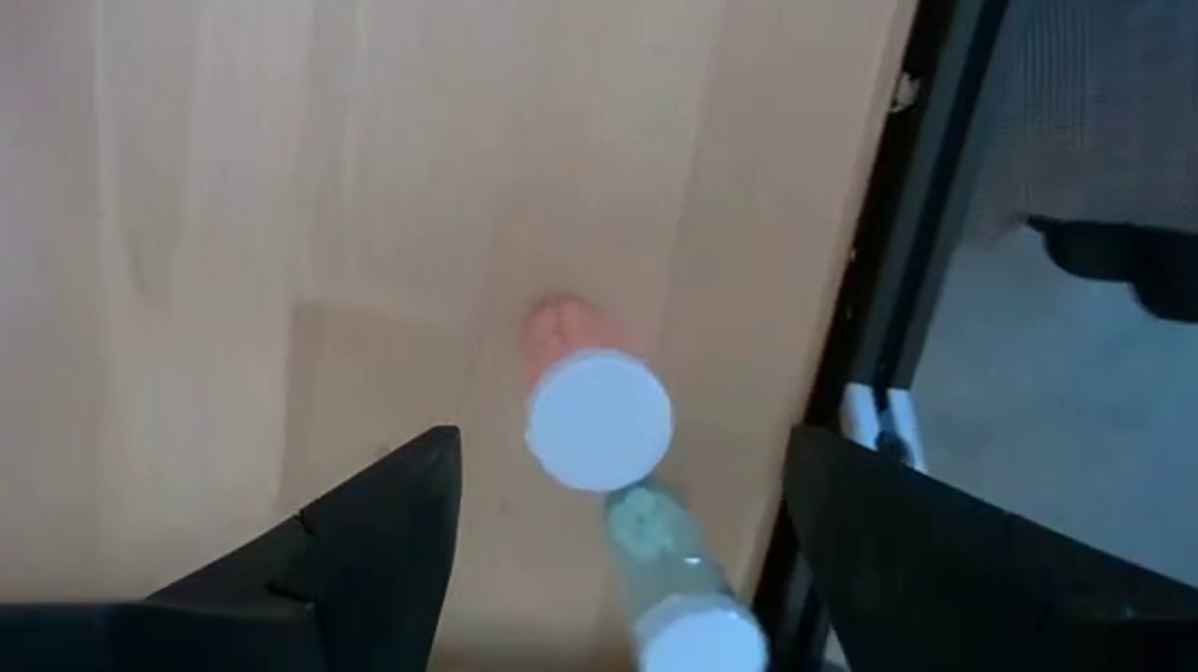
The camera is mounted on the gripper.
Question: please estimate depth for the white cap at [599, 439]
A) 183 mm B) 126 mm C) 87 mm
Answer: B

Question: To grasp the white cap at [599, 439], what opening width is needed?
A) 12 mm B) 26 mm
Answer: B

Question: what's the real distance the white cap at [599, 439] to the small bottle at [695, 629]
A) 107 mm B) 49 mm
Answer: B

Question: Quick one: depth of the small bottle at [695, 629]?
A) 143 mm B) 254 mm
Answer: A

